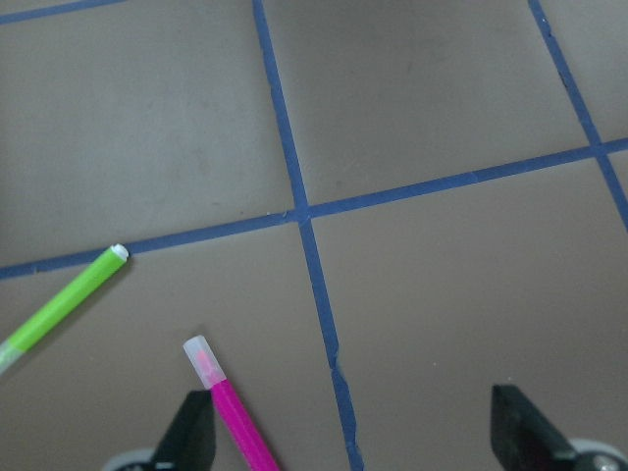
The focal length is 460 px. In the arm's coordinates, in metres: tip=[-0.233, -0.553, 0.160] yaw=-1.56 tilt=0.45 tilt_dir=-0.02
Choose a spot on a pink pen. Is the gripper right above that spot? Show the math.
Pink pen: at (251, 445)
Spot straight below the gripper: (333, 397)
Gap right in the image ≈ -0.054 m
Gap up in the image ≈ -0.028 m
Image right, in the arm's axes = (cos(yaw), sin(yaw)) = (cos(-1.56), sin(-1.56)) = (0.011, -1.000)
Image up, in the arm's axes = (-sin(yaw), cos(yaw)) = (1.000, 0.011)
Move = gap right × image right + gap up × image up = -0.054 × (0.011, -1.000) + (-0.028) × (1.000, 0.011) = (-0.029, 0.054) m
Goal = tip + move = (-0.233, -0.553) + (-0.029, 0.054) = (-0.262, -0.499) m
Distance to move = √((-0.029)² + 0.054²) = 0.061 m
Lined up (within 0.02 m)? 0.061 ≥ 0.02, so no
